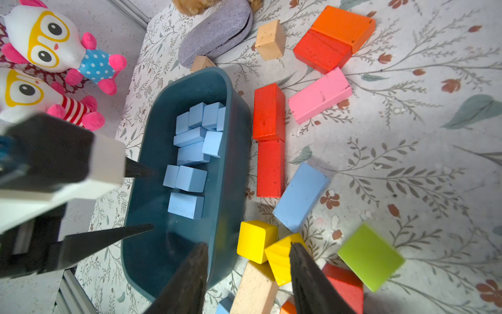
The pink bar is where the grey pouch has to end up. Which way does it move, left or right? right
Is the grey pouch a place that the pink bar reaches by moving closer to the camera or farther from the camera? farther
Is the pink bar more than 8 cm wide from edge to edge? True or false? False
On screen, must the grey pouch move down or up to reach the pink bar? down
